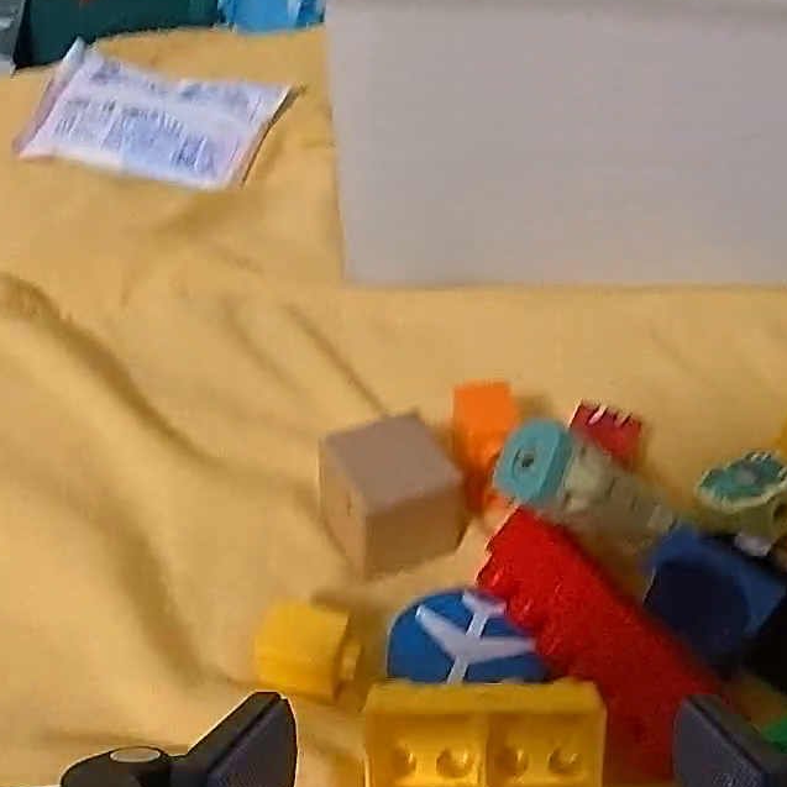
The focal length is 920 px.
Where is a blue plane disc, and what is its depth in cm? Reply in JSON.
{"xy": [467, 641], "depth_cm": 21.0}
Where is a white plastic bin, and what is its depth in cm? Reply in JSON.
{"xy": [646, 122], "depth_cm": 28.0}
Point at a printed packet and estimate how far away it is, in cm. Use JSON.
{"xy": [152, 116], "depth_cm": 38.1}
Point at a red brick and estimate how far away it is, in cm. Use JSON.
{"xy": [597, 617], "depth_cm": 20.0}
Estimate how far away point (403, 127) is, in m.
0.276
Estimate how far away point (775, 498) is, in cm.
23.4
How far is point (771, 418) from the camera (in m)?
0.287
